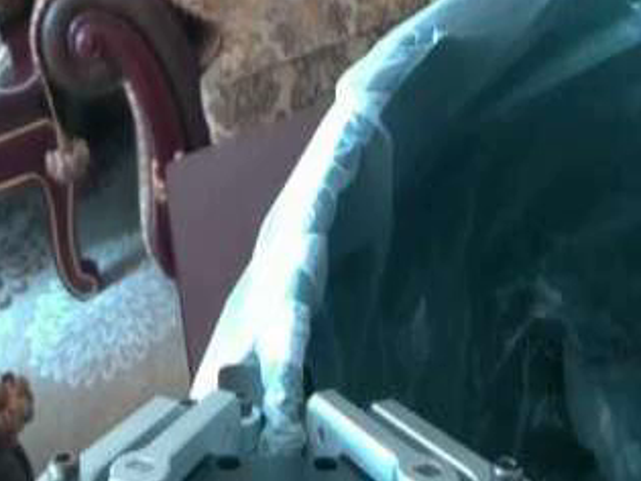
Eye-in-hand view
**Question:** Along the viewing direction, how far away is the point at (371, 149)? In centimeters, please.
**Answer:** 22.1 centimeters

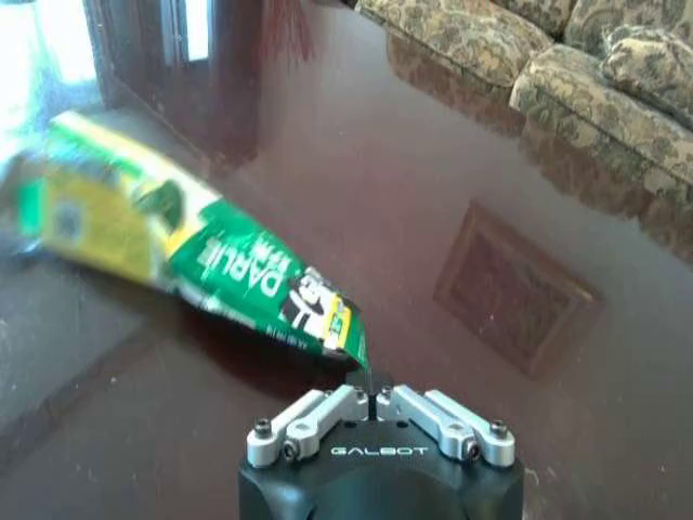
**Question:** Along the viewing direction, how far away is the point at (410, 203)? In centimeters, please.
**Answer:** 39.0 centimeters

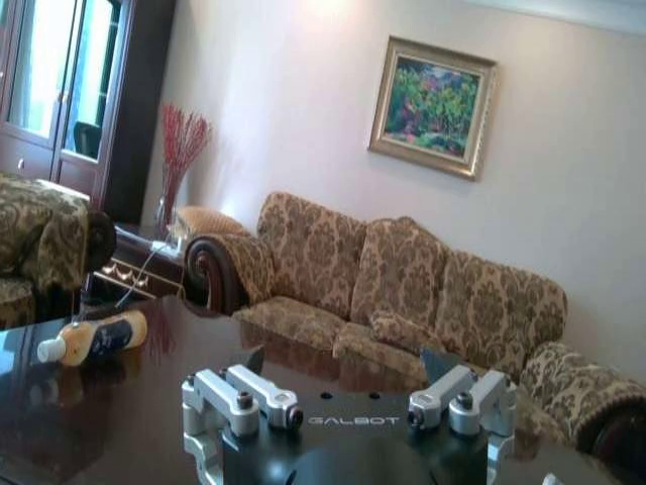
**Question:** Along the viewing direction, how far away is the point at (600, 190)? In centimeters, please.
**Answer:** 226.8 centimeters

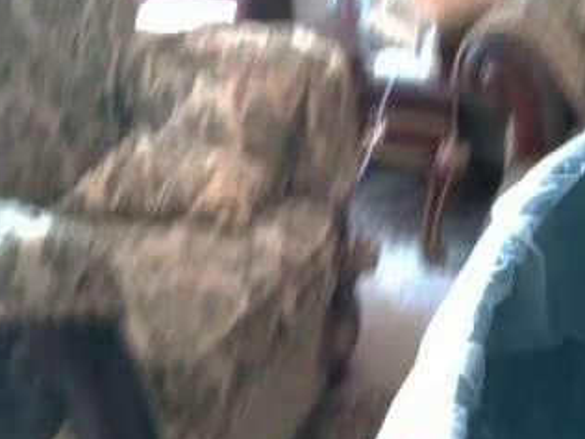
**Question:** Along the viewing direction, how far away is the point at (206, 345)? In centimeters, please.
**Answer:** 97.9 centimeters

